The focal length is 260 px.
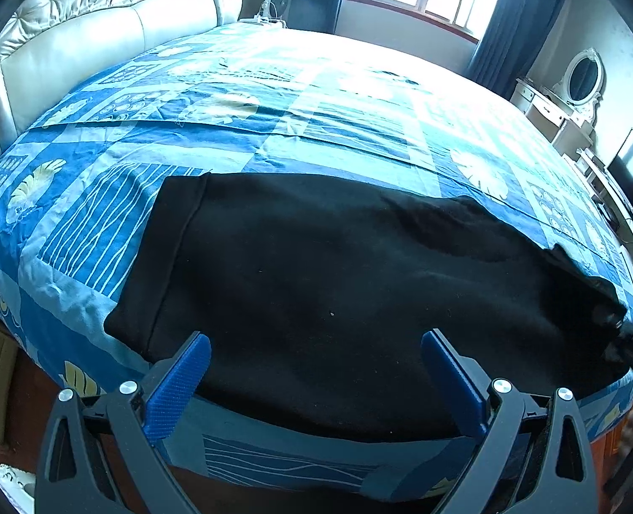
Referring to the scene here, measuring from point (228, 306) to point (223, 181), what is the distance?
0.112 meters

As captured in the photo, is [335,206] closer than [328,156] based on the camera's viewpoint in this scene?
Yes

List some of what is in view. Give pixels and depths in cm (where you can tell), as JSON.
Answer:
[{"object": "dark screen", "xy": [628, 155]}, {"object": "oval mirror", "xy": [577, 84]}, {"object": "blue patterned cover", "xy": [316, 113], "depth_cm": 36.4}, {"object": "padded cream headboard", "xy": [84, 42]}]

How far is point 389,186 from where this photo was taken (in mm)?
278

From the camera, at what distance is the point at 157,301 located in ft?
0.480

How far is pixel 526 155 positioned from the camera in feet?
1.700

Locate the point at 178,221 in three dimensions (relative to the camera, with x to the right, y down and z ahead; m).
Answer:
(-0.107, -0.028, 0.180)

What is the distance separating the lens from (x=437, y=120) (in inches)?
18.04

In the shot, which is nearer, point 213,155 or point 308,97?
point 213,155

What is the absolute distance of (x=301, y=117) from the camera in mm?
347

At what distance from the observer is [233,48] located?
0.637m

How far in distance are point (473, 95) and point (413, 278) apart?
3.595ft

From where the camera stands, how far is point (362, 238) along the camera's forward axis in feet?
0.639

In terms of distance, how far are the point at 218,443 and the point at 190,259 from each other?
5.80 inches

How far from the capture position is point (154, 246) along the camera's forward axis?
0.167 meters

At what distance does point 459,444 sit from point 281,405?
0.155m

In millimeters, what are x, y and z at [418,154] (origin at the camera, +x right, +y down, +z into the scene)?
(150, -151, 337)

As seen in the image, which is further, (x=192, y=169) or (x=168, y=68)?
(x=168, y=68)
